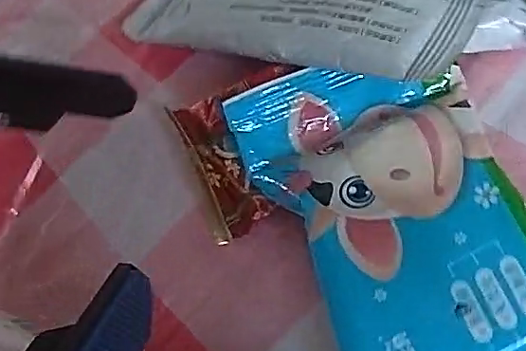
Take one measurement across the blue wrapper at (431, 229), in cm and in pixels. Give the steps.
Physical size ≈ 5.8 cm
Opposite edges: (317, 276), (517, 194)
Size in pixels = sqrt((517 - 317)^2 + (276 - 194)^2) = 216 px
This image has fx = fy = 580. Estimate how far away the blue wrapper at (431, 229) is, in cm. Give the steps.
Distance = focal length * physical size / size in pixels = 580 * 5.8 / 216 = 15.6 cm
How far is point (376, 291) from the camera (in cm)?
14.3
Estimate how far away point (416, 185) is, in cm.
15.9
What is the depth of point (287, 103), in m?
0.18
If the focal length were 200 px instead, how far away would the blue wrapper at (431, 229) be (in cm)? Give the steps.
Distance = focal length * physical size / size in pixels = 200 * 5.8 / 216 = 5.4 cm
